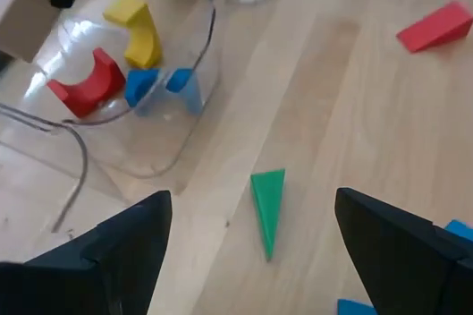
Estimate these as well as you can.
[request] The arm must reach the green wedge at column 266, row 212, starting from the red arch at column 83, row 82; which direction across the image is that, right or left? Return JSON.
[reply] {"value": "right"}
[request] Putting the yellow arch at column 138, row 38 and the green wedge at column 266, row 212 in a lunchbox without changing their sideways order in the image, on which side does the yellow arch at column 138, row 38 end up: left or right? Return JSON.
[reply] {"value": "left"}
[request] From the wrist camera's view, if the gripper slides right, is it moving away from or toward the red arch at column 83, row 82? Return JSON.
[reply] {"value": "away from"}
